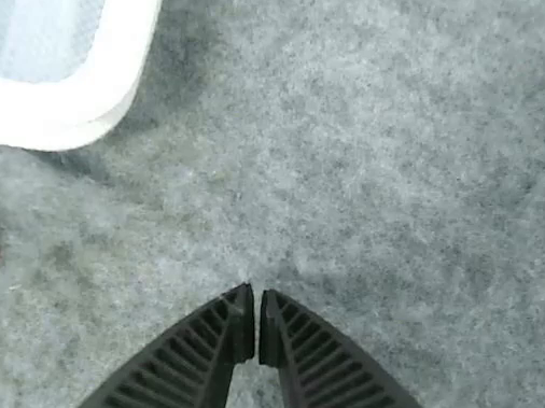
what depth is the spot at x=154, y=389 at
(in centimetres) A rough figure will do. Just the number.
9
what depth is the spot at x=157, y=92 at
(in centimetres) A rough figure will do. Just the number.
15
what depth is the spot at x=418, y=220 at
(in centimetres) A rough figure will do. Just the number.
14
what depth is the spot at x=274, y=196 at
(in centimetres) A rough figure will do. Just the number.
14
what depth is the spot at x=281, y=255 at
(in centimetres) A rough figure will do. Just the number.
14
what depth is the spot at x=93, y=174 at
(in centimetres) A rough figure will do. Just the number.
14
